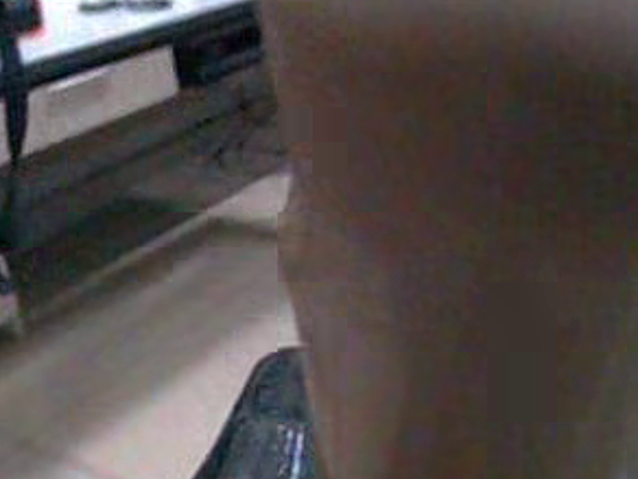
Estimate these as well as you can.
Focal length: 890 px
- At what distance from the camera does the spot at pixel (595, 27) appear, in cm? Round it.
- 5 cm
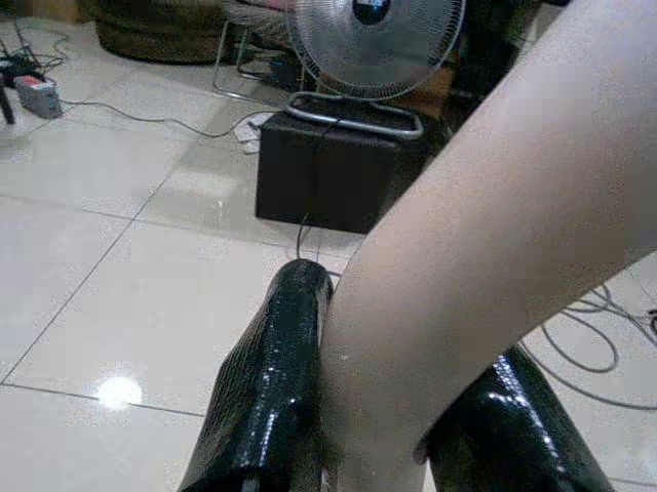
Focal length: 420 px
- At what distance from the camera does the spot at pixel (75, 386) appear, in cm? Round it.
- 73 cm
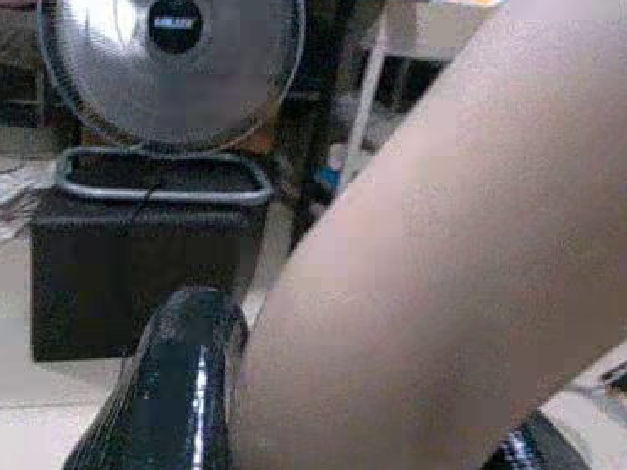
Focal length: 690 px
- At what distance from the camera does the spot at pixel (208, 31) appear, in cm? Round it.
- 106 cm
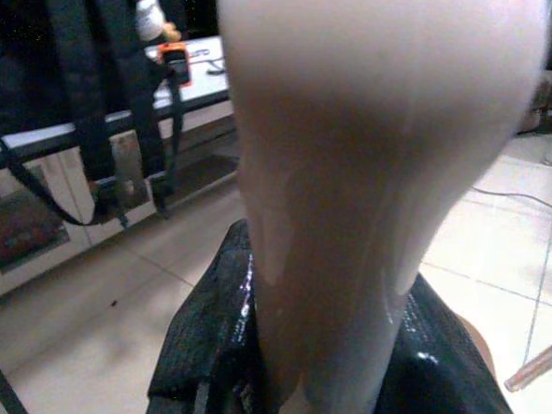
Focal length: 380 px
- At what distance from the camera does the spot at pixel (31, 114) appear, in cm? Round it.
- 53 cm
